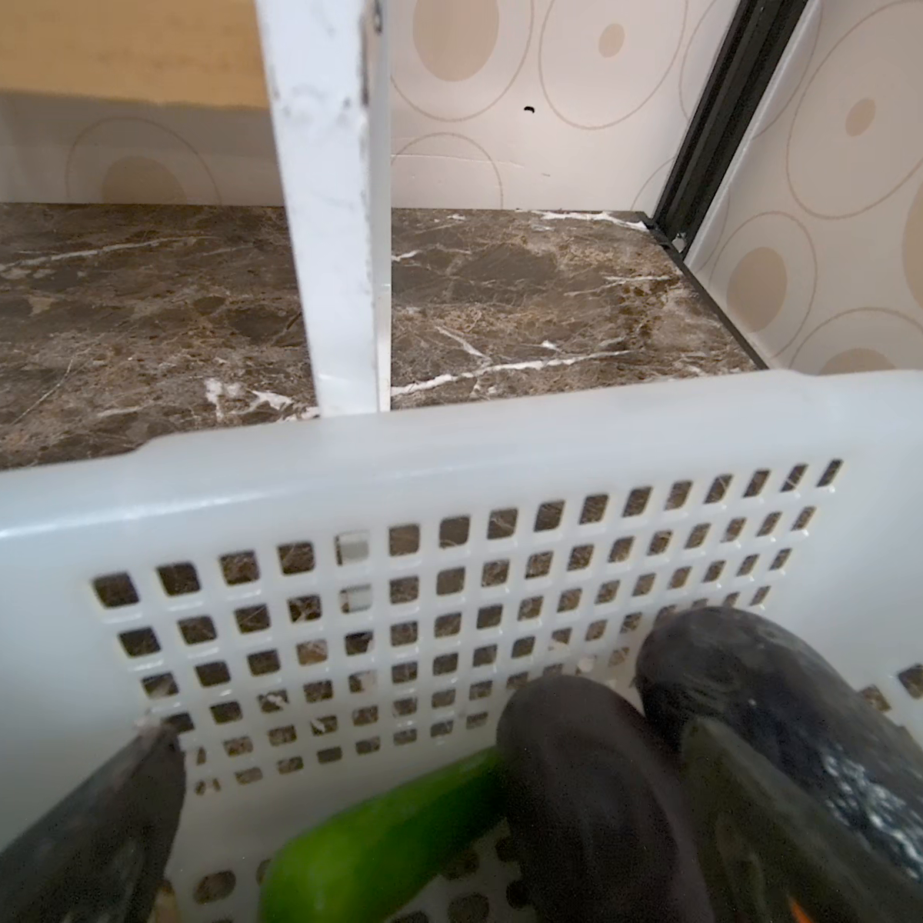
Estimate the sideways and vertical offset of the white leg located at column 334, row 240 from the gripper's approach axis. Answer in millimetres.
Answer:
13 to the left; 80 up
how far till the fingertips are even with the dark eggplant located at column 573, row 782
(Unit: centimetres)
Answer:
0.7
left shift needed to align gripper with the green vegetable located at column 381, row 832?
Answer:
Yes
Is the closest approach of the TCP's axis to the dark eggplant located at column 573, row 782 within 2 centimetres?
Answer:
No
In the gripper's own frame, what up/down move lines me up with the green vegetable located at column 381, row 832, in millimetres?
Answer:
35 down
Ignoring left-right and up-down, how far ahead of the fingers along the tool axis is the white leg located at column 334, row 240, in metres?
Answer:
0.019
